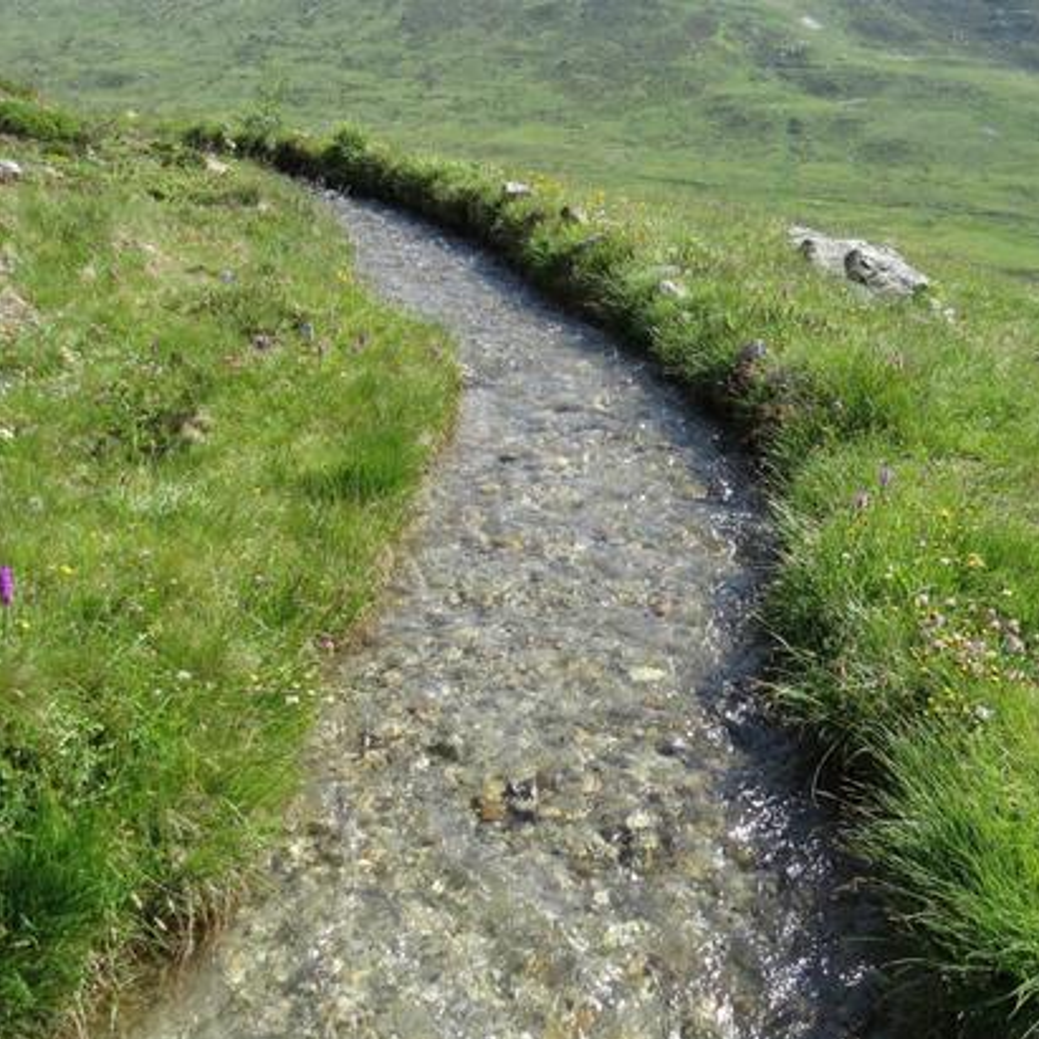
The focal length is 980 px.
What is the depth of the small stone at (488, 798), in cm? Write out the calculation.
Edges: (490, 778), (490, 824)
Actual size ≈ 35.6 cm
Size in pixels = 824 - 778 = 46 px
Distance = focal length · actual size / size in pixels = 980 · 35.6 / 46 = 758.4 cm
